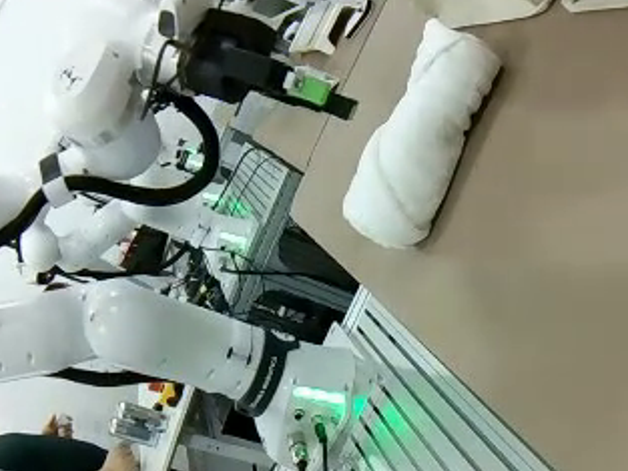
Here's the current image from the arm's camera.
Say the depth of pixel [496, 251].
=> approx. 0.55 metres
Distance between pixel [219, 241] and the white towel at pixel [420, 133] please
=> approx. 1.52 metres
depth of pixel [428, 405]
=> approx. 0.84 metres
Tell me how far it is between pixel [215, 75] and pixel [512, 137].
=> approx. 0.30 metres
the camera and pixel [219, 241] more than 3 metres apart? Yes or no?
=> no
